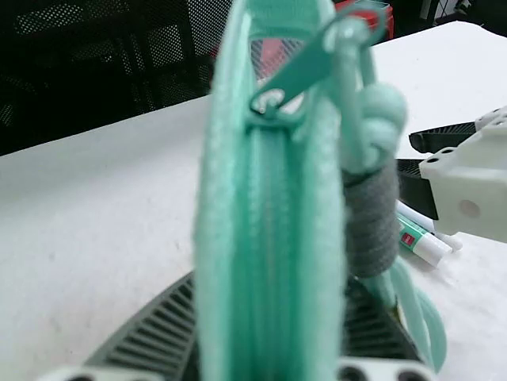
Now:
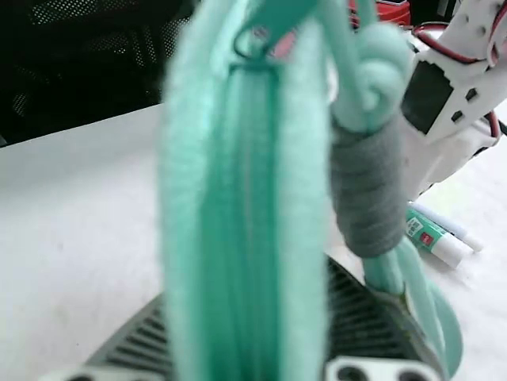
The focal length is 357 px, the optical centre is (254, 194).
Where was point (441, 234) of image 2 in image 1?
[422, 234]
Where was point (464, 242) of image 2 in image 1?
[444, 241]
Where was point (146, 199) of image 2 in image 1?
[136, 206]
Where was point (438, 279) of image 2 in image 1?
[421, 279]
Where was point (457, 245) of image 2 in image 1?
[437, 244]
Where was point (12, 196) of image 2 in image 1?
[1, 206]
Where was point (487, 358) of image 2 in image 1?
[467, 351]
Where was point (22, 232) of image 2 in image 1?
[12, 241]
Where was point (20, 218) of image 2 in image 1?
[10, 228]
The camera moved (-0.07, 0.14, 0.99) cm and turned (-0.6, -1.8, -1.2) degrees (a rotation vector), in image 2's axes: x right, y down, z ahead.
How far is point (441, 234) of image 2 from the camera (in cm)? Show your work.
Same point in image 1: (422, 234)
Lens distortion: small
With the camera's turn undone = (422, 234) rotated by (0.6, 1.8, 1.2) degrees = (435, 234)
Parallax in x = 435 − 441 = -6 px, too small to triangulate
Estimated depth ≈ 30.6 cm
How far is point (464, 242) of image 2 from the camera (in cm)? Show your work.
Same point in image 1: (444, 241)
Lens distortion: small
With the camera's turn undone = (444, 241) rotated by (0.6, 1.8, 1.2) degrees = (457, 242)
Parallax in x = 457 − 464 = -7 px, too small to triangulate
Estimated depth ≈ 31.0 cm
